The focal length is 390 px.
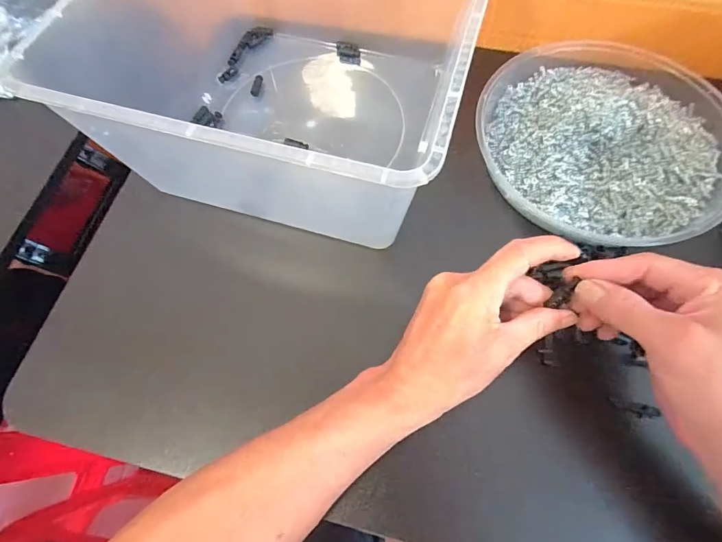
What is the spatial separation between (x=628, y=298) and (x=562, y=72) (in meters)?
0.288

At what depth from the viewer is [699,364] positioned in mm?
209

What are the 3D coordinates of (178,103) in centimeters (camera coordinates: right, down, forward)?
(-24.8, -22.8, 53.1)

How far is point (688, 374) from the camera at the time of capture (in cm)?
21.4

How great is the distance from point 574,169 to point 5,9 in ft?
1.998

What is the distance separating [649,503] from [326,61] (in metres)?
0.508

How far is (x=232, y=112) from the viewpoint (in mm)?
424

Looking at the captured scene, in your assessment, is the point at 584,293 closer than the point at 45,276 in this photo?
Yes

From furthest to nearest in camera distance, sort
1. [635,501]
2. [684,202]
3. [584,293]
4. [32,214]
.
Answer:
1. [32,214]
2. [684,202]
3. [635,501]
4. [584,293]

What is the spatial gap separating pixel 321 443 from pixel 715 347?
9.01 inches

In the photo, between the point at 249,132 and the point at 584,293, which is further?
the point at 249,132

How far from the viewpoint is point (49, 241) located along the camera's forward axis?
427 millimetres

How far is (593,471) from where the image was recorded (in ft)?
1.010

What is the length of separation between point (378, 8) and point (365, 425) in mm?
498

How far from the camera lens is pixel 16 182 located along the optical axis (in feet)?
1.905

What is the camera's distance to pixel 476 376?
0.817 feet

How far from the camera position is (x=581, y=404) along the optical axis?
1.052ft

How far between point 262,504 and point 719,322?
28.2 cm

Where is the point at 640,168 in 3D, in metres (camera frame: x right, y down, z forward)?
(0.246, -0.090, 0.344)

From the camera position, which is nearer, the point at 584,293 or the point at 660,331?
the point at 660,331

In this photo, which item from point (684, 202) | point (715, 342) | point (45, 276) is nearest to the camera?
point (715, 342)

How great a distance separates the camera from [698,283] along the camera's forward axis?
22.7 cm

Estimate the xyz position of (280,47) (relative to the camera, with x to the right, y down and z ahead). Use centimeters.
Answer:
(-9.5, -26.4, 46.2)
